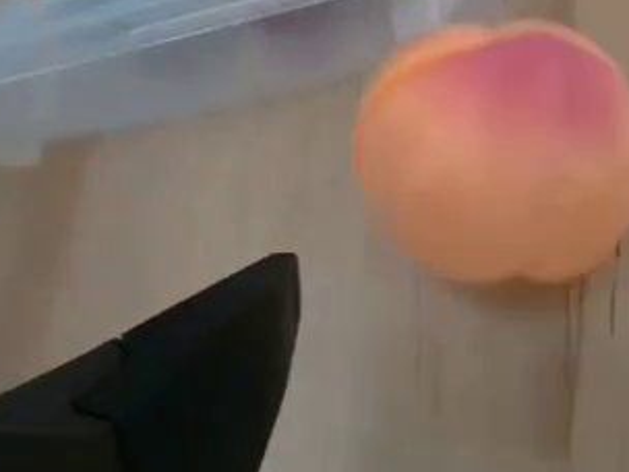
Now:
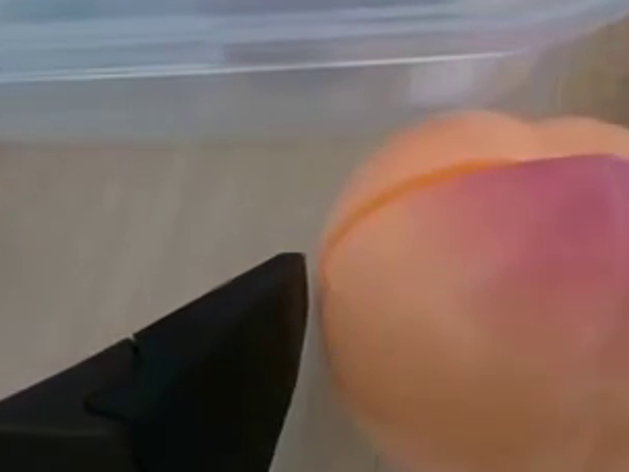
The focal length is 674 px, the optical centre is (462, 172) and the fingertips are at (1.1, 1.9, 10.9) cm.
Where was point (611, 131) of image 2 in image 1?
[545, 24]
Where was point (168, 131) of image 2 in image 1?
[222, 98]
